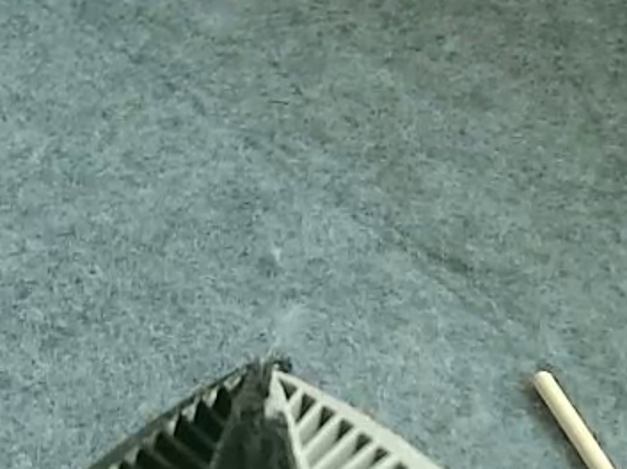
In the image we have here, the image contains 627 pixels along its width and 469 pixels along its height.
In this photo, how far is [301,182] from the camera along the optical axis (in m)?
0.264

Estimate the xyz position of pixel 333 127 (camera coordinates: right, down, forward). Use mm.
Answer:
(7, -37, 276)

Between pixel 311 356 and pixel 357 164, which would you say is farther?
pixel 357 164

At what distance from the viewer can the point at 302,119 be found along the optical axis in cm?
27.8

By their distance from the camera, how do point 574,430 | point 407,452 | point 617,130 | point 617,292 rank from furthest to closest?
1. point 617,130
2. point 617,292
3. point 574,430
4. point 407,452

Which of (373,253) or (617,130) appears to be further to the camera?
(617,130)

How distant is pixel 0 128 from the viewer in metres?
0.270

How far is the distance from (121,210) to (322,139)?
71 millimetres

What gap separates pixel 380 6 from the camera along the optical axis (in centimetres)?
30.8

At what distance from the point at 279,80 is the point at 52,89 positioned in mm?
79

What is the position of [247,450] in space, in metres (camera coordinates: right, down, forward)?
(-0.010, 0.033, 0.121)

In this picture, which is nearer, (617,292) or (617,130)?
(617,292)

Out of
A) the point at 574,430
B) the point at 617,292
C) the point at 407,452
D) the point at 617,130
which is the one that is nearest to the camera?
the point at 407,452

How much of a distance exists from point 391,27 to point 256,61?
0.173 feet

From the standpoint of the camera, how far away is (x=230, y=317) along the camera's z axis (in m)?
0.237

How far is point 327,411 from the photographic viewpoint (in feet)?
0.392

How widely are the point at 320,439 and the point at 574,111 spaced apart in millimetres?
207

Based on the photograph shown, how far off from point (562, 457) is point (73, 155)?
17.7 cm

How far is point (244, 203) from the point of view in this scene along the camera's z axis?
0.847 ft

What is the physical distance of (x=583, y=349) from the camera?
0.776 ft

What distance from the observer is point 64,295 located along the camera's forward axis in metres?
0.239

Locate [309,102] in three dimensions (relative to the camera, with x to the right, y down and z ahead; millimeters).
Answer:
(-1, -46, 281)

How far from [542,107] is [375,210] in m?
0.074
